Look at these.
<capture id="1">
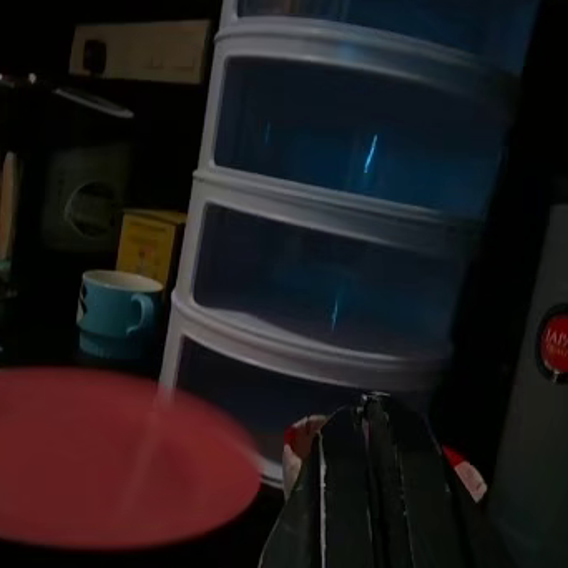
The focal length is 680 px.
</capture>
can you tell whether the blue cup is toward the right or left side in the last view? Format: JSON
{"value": "left"}
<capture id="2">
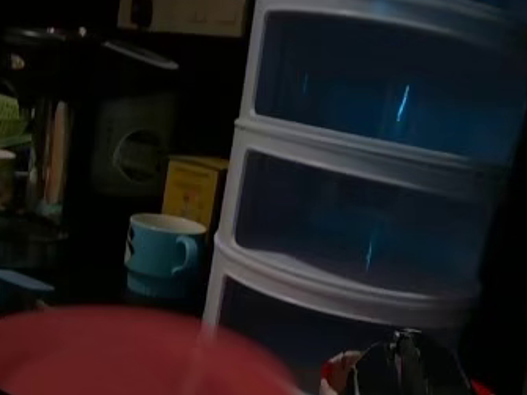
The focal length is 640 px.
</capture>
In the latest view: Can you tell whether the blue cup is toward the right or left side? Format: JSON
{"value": "left"}
